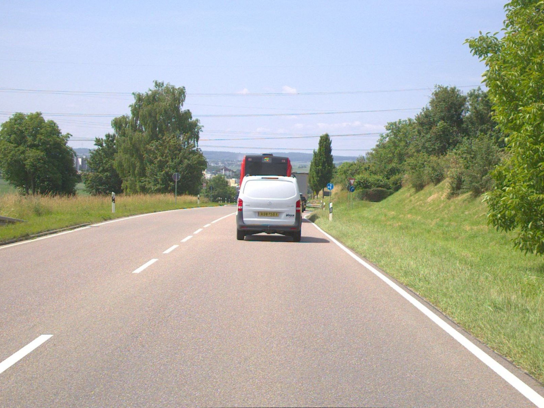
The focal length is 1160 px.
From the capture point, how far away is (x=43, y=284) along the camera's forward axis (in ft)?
56.9

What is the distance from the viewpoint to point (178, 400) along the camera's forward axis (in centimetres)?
832

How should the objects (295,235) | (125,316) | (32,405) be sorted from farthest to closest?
(295,235), (125,316), (32,405)

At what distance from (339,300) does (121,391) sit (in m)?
7.34

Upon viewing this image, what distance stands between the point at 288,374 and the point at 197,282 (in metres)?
8.72

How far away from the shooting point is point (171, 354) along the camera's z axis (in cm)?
1048

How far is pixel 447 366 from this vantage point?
9909mm

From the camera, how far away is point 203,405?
26.8ft

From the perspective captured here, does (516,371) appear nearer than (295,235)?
Yes

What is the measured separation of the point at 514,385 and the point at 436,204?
50719 millimetres

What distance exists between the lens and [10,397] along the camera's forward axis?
8362mm

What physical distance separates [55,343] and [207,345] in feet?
4.79

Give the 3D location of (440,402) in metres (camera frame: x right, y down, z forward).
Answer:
(1.20, 1.41, 8.31)

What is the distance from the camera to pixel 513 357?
1028cm

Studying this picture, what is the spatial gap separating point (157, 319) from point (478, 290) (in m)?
4.64

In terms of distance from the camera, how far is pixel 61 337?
11.5 m

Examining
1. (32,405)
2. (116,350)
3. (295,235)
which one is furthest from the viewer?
(295,235)

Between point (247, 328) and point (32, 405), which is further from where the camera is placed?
point (247, 328)

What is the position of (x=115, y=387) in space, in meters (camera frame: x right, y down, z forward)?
(-1.18, 1.37, 8.78)

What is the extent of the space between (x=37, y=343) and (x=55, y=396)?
2584 millimetres

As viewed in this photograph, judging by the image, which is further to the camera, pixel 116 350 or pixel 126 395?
pixel 116 350

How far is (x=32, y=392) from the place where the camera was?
28.1 feet

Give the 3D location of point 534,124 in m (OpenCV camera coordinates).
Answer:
(4.56, -1.36, 20.19)
